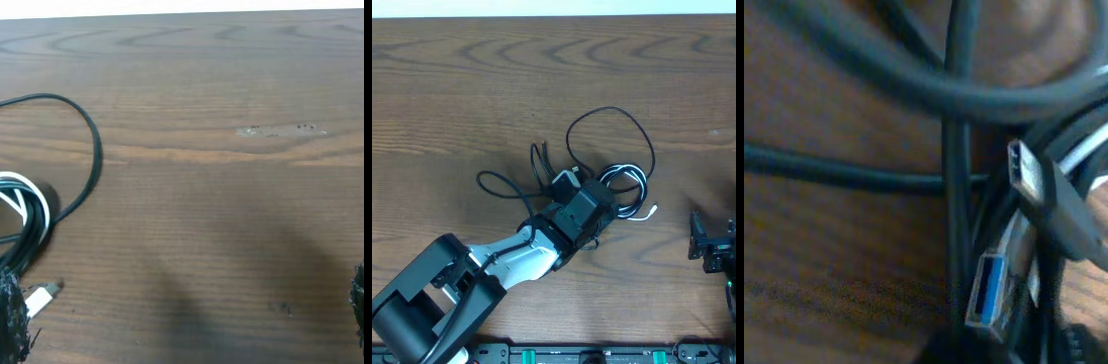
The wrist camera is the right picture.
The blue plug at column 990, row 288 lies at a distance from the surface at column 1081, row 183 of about 33 mm.
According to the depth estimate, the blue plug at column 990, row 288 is 82 mm from the camera.
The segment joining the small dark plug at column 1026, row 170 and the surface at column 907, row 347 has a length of 49 mm.
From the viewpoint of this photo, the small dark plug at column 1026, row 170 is 81 mm away.
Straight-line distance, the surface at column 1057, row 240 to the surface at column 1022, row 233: 8 mm.
